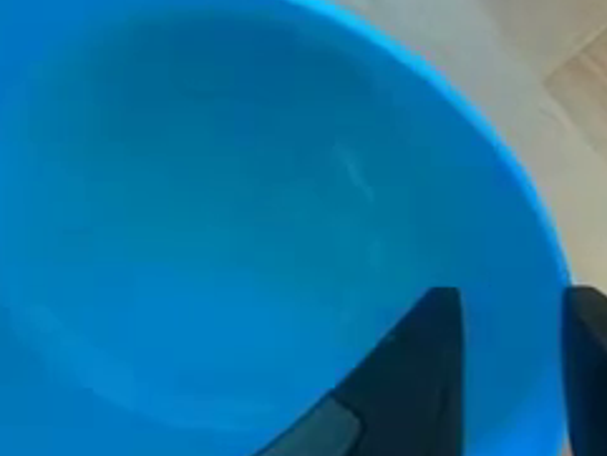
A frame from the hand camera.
How much distance separates the camera from pixel column 119, row 326? (in m) 0.165m.
Checking: how far is pixel column 104, row 117 from my camera right now? (in m) 0.145m.
Pixel column 240, row 107 is how far from the camera? (in m) 0.142m.
Tell me how far it is between pixel column 104, row 117 and pixel column 240, row 107. (in m) 0.023m.
Measure pixel column 217, row 250 to pixel column 76, row 51, straight line. (in m) 0.043m.
Distance from camera to pixel column 46, row 220: does it exceed 0.4m? Yes or no? No.
Could you estimate how far pixel column 217, row 250 is from the camera? (in m) 0.157m.
Pixel column 192, row 54 and pixel column 119, row 326: distance? (in m) 0.056m.
